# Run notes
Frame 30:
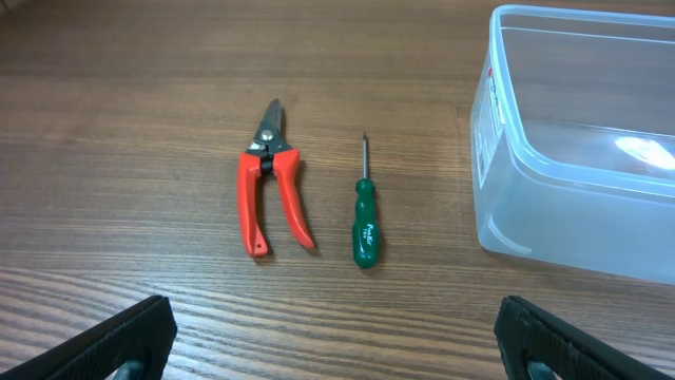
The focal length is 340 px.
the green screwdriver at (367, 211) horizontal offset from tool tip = right by 21 millimeters
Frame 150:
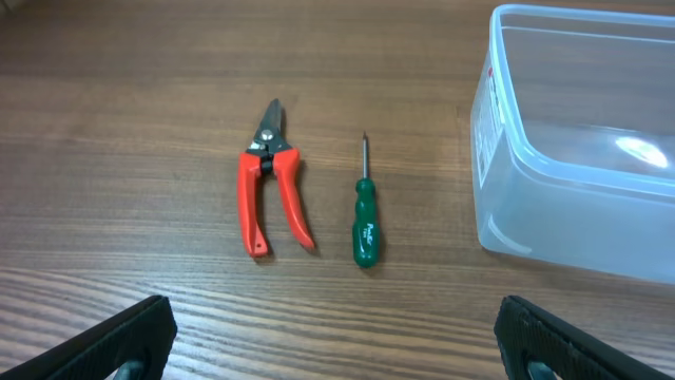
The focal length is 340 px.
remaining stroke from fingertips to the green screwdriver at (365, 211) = 143 millimeters
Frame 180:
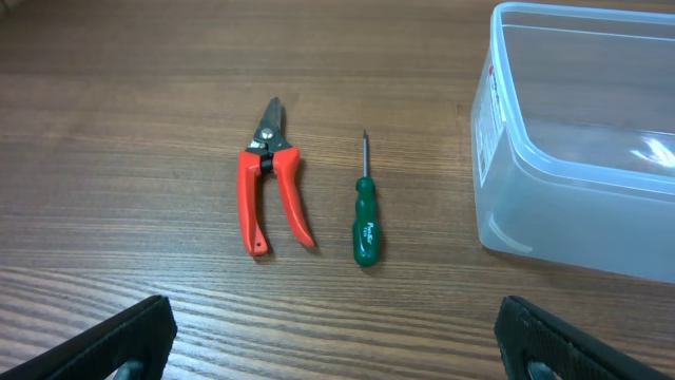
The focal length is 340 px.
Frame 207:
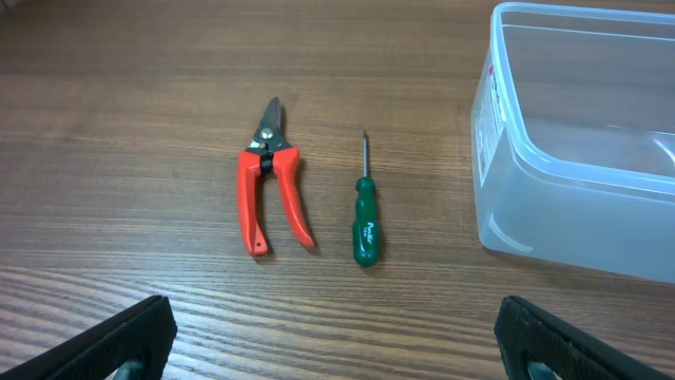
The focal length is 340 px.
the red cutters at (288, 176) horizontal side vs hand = left
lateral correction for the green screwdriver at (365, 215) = right by 19 millimeters
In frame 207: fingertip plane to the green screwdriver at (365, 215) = 138 millimeters
